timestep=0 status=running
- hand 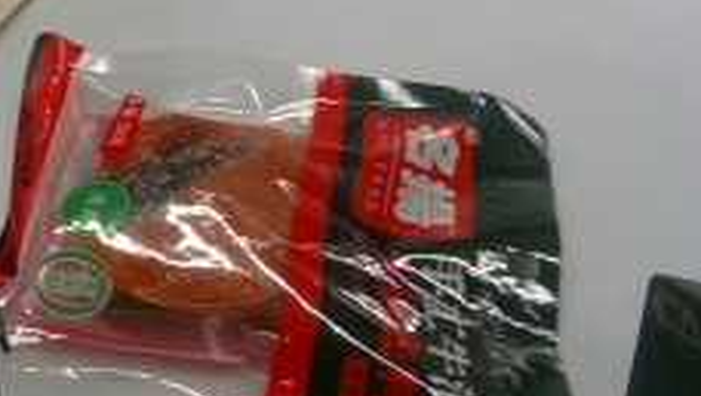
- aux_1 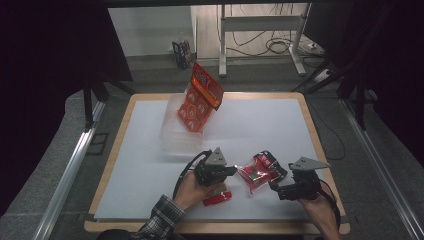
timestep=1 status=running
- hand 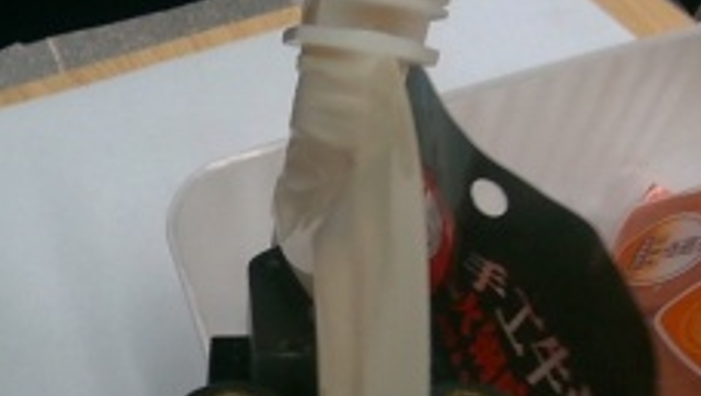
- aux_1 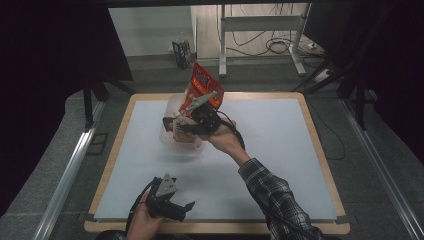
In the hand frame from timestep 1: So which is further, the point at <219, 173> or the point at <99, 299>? point at <99, 299>
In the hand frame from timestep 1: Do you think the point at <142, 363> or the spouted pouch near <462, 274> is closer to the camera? spouted pouch near <462, 274>
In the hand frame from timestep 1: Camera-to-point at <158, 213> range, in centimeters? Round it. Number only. 30
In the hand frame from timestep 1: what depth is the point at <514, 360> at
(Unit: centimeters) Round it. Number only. 14
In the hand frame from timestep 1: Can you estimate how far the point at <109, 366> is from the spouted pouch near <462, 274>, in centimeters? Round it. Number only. 17
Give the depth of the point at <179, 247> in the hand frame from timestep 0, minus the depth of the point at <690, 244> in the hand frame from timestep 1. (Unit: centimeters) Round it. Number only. -10
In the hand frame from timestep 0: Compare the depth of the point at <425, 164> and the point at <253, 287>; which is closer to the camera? point at <253, 287>
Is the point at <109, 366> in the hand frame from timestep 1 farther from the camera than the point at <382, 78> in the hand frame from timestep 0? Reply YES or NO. YES
